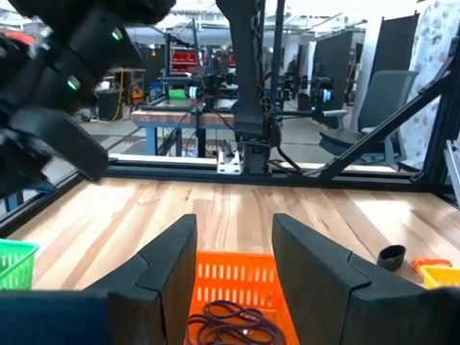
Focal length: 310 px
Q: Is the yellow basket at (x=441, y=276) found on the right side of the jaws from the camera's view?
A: Yes.
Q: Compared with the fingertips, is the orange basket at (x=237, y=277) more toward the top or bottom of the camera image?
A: Bottom.
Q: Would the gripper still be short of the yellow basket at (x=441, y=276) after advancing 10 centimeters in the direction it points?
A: Yes.
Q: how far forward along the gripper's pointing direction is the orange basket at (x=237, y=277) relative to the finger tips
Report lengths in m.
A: 0.156 meters.
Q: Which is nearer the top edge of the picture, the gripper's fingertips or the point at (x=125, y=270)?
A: The gripper's fingertips.
